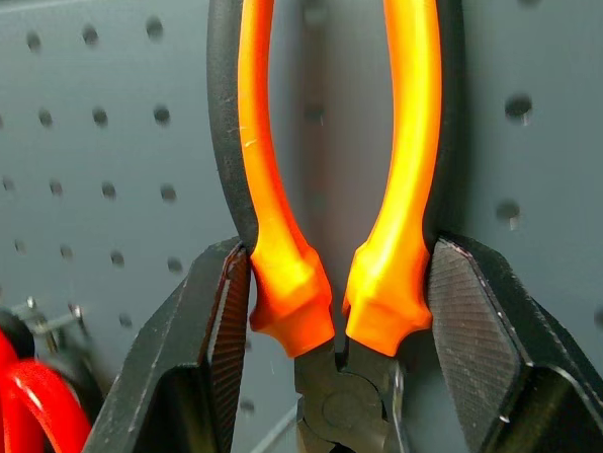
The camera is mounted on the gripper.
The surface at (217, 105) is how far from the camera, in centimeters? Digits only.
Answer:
7.9
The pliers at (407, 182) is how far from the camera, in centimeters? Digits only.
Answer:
8.1
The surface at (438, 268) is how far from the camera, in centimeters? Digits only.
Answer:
8.4
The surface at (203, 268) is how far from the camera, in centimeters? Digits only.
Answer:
7.6
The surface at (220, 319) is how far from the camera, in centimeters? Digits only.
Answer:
6.8
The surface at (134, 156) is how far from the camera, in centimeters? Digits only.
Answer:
13.5
